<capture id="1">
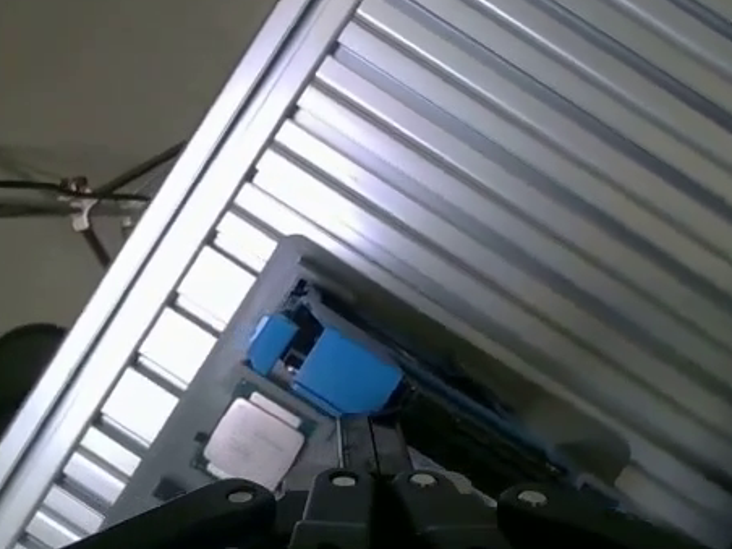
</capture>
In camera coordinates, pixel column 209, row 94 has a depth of 1.091 m.
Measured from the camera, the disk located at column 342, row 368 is 0.188 m away.
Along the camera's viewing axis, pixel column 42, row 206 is 1.090 m out.
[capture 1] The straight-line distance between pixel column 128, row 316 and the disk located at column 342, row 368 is 0.195 m.
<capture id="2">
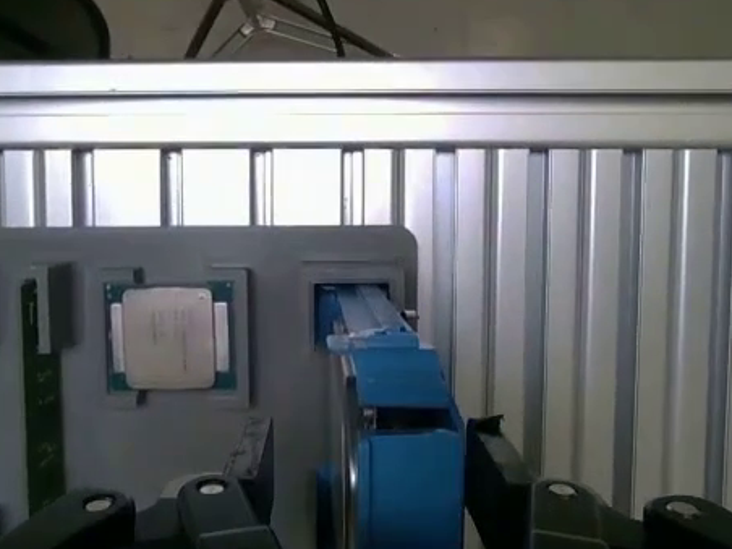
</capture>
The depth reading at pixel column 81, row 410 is 0.269 m.
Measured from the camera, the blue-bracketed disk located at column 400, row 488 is 0.126 m away.
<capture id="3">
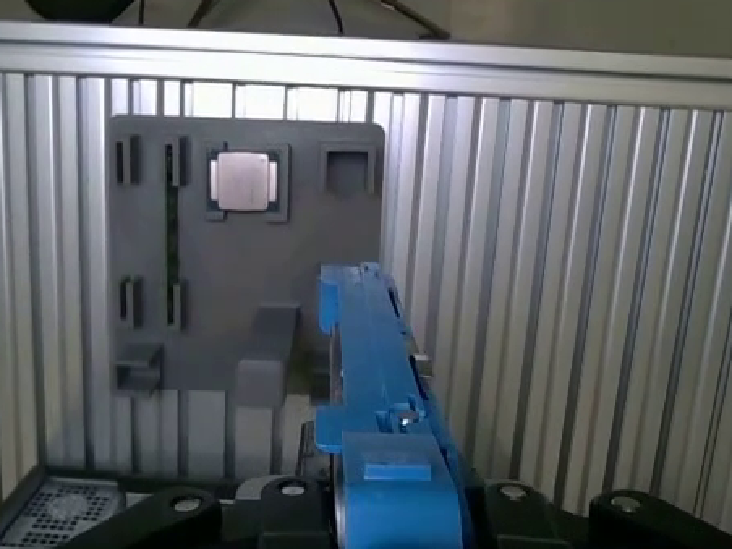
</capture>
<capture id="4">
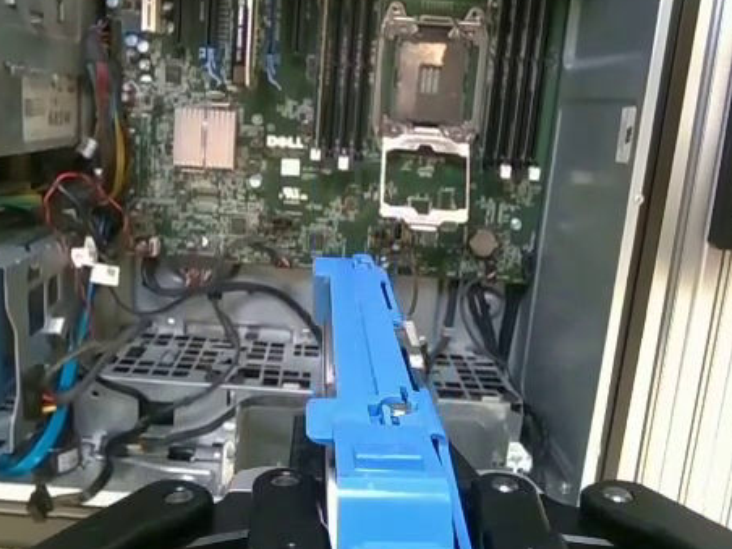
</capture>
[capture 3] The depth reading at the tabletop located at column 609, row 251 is 0.514 m.
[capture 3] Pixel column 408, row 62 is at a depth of 0.475 m.
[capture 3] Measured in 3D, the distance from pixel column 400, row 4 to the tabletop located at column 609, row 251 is 0.808 m.
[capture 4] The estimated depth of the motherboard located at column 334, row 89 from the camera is 0.459 m.
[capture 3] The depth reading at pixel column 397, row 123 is 0.484 m.
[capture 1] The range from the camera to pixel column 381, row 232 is 0.346 m.
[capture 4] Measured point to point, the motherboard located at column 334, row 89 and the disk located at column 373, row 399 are 0.358 m apart.
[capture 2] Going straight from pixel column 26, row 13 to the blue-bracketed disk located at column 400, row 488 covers 1.095 m.
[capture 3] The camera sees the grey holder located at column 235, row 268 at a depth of 0.486 m.
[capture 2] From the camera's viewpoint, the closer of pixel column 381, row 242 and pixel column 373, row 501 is pixel column 373, row 501.
